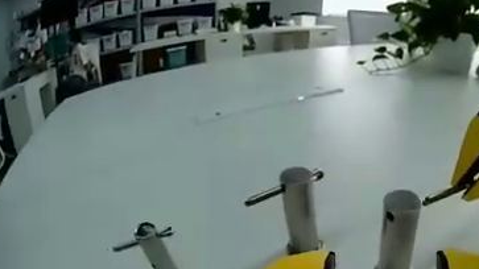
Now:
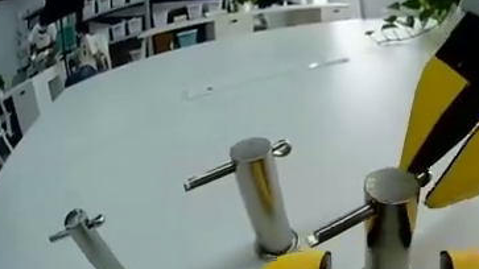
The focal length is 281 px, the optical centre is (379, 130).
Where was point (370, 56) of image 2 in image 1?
[364, 86]
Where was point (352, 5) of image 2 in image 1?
[341, 29]
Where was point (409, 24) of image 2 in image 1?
[398, 55]
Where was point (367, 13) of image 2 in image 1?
[356, 39]
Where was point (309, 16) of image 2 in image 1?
[297, 38]
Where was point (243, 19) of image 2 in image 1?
[233, 38]
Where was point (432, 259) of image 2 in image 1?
[430, 256]
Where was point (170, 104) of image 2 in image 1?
[181, 127]
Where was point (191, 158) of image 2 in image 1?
[214, 180]
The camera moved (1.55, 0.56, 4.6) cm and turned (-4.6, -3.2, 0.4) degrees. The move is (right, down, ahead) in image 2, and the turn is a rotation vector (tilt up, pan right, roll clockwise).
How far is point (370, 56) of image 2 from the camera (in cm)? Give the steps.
In image 1: (364, 86)
Lens distortion: small
Corrected for the turn = (364, 86) rotated by (4.6, 3.2, -0.4) degrees = (379, 63)
Parallax in x = 379 − 370 = 9 px, too small to triangulate
Depth by eye ≈ 54.0 cm
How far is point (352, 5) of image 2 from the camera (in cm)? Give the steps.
In image 1: (341, 29)
Lens distortion: too large to triangulate
Depth by eye ≈ 366.9 cm
